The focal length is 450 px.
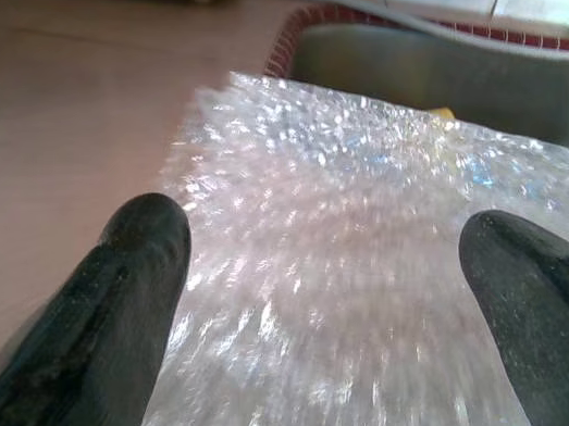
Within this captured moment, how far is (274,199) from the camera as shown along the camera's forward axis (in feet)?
0.503

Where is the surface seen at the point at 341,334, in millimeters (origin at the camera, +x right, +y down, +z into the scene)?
(16, 34, 122)

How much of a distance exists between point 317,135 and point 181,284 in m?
0.097

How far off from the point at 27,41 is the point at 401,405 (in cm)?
34.0

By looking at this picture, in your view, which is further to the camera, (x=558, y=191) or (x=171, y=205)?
(x=558, y=191)

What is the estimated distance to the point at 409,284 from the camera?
0.135 metres

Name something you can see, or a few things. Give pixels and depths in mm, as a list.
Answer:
- bubble wrap [332,302]: 129 mm

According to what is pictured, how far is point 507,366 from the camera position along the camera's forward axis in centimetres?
8.5

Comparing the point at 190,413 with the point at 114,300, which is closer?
the point at 114,300

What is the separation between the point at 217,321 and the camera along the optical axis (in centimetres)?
12.3

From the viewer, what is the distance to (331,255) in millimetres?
140

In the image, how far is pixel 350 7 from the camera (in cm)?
46.9

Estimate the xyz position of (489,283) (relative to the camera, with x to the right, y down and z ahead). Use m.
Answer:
(0.044, 0.015, 0.092)

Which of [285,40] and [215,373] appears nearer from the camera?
[215,373]

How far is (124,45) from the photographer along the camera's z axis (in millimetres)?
328

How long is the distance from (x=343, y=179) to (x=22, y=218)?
0.130 metres

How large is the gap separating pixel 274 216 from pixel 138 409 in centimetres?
8.3

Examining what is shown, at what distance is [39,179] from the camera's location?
0.653 feet
